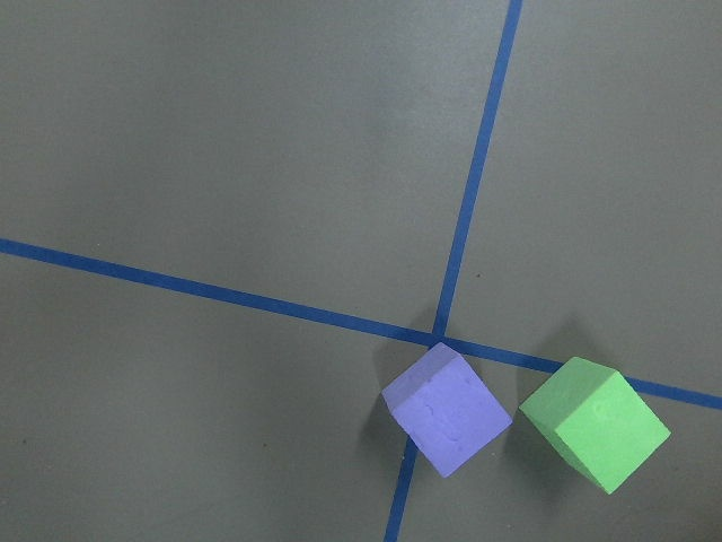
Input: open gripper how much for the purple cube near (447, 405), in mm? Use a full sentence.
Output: The physical width of the purple cube near (447, 405) comes out to 60 mm.
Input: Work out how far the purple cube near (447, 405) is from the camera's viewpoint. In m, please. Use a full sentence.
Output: From the viewpoint of this photo, the purple cube near (447, 405) is 0.343 m away.
